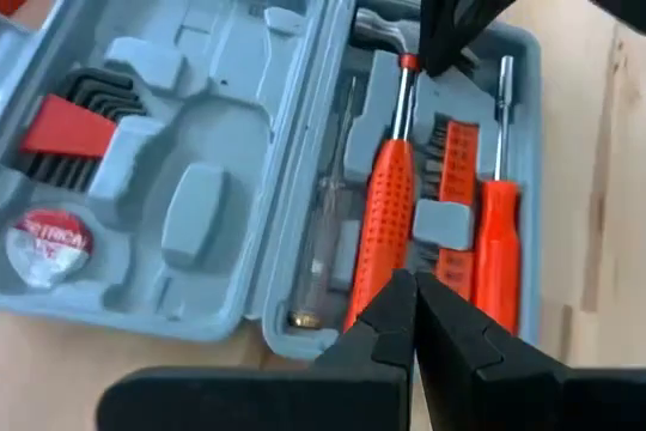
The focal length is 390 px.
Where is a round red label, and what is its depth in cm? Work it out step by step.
Position in the image: (49, 240)
Endpoints: (21, 219), (73, 271)
Size in the image = sqrt((73 - 21)^2 + (271 - 219)^2) = 74 px
Real size ≈ 3.3 cm
Distance from the camera = focal length * real size / size in the image = 390 * 3.3 / 74 = 17.4 cm
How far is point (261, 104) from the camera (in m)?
0.20
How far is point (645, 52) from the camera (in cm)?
27.7
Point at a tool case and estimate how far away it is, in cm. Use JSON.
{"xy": [178, 211], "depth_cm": 17.2}
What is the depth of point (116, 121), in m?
0.18
